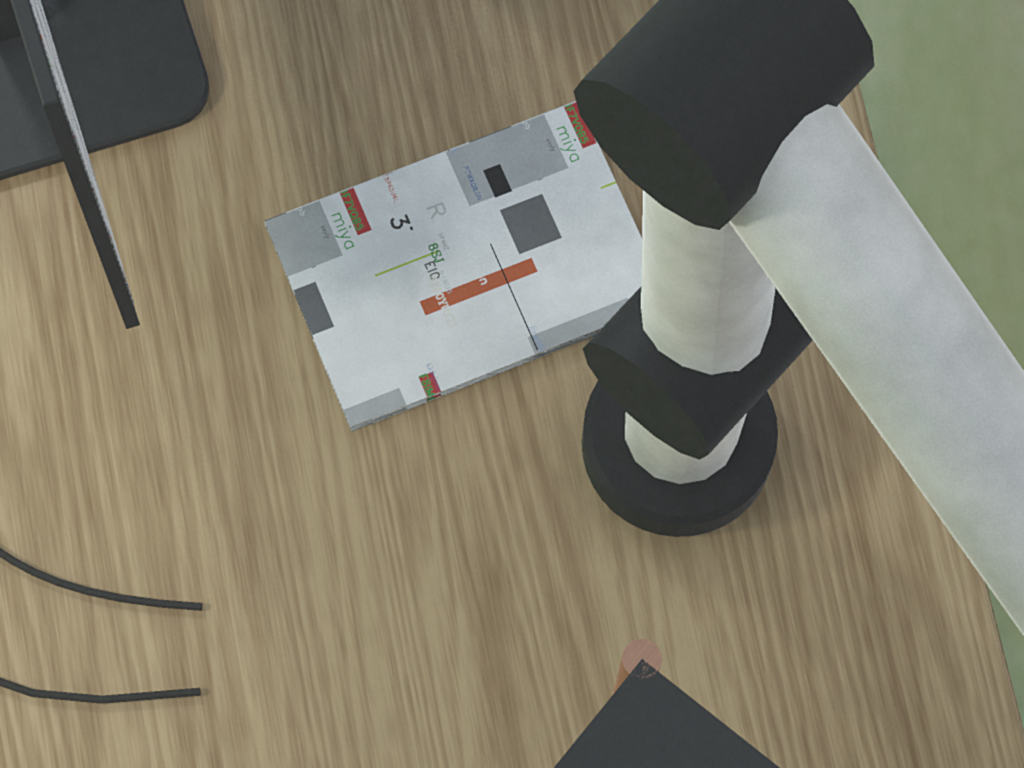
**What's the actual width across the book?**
0.5 ft

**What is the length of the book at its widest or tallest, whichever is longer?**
It comes to about 0.7 ft.

